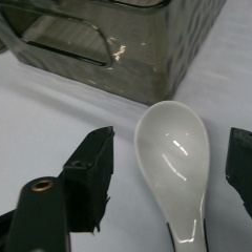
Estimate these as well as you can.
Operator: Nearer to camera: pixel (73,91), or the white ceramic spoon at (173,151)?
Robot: The white ceramic spoon at (173,151).
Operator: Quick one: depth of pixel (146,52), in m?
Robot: 0.122 metres.
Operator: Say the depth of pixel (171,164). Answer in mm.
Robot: 128 millimetres.
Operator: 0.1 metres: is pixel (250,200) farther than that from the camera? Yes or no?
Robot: No.
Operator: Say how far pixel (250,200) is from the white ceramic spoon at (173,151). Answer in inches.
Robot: 2.3 inches.
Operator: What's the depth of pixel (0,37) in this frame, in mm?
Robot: 191 millimetres.
